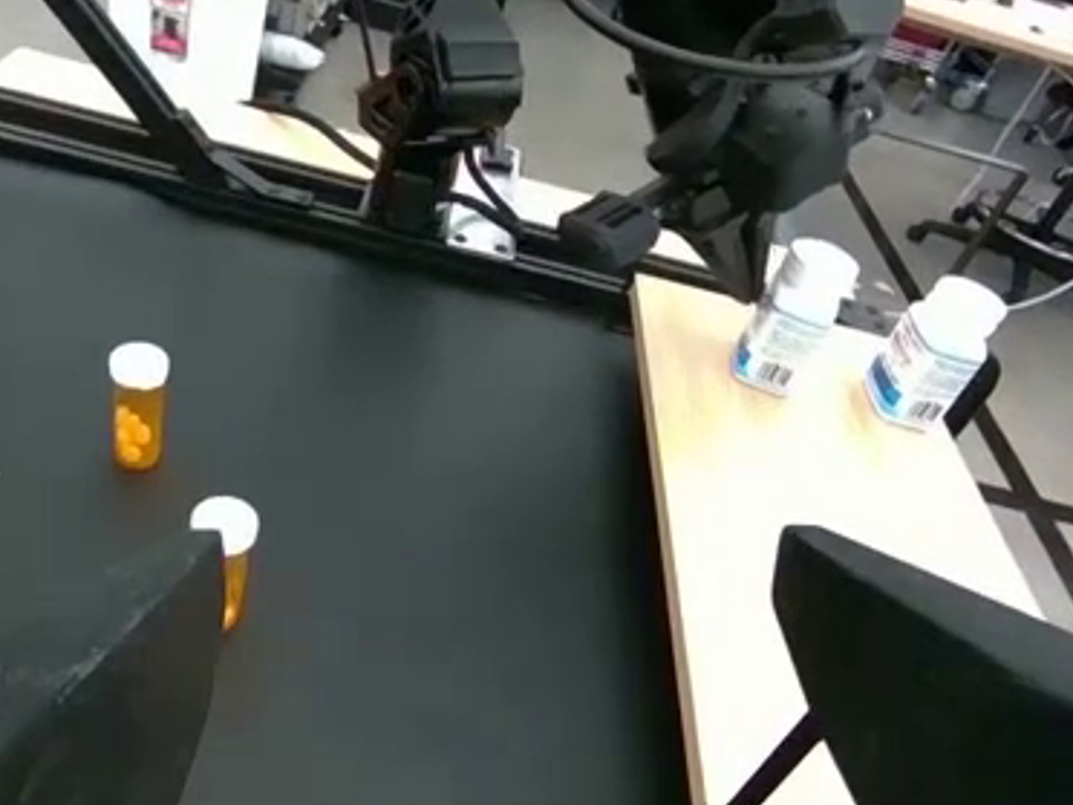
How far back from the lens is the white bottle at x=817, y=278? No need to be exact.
~20 in
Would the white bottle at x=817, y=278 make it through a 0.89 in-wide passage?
no
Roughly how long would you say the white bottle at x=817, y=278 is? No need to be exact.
~4 in
